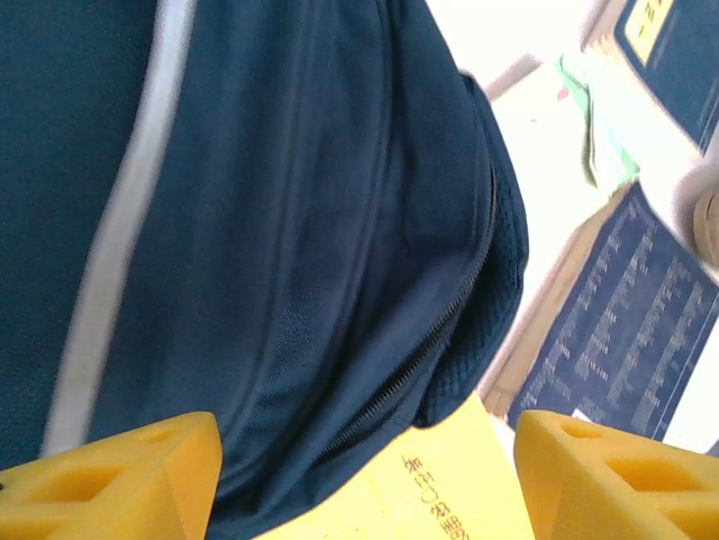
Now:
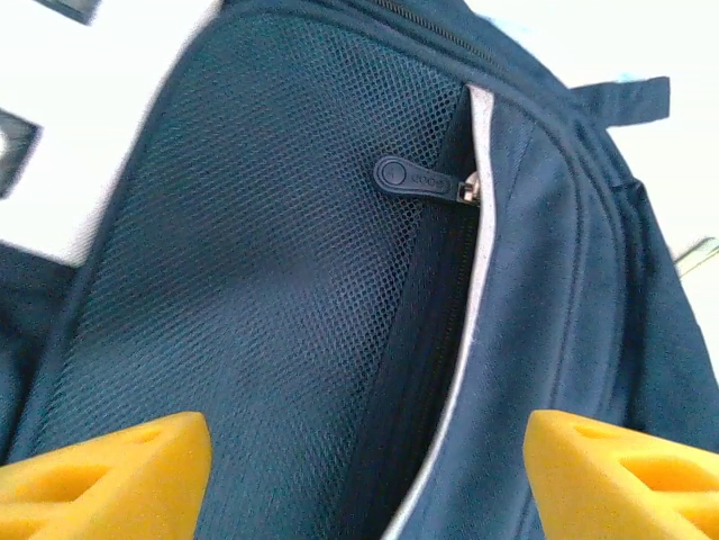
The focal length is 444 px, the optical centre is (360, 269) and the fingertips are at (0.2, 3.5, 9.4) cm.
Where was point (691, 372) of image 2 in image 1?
[441, 88]
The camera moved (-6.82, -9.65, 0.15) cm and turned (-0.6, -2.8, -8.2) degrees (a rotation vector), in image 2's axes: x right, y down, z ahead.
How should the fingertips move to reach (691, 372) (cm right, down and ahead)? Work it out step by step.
Same point in image 1: (441, 88)
Lens distortion: small
Corrected for the turn = (441, 88) rotated by (0.6, 2.8, 8.2) degrees = (490, 96)
Shift in y = 96 − 372 = -276 px
Pixels from centre = 96 − 269 = -173 px
Depth = (focal length × move down − pixels from centre × move ahead) / shift = (444 × (-9.65) − (-173) × 0.15) / (-276) = (-4284.6 − (-25.95)) / (-276) = -4258.65 / (-276) = 15.4 cm
Right of the camera ≈ 11.7 cm
Down from the camera ≈ 3.6 cm
Offset = (right, down, depth) − fingertips = (11.7, 3.6, 15.4) − (0.2, 3.5, 9.4) = (11.5, 0.1, 6.0) cm
Between the fingers? no
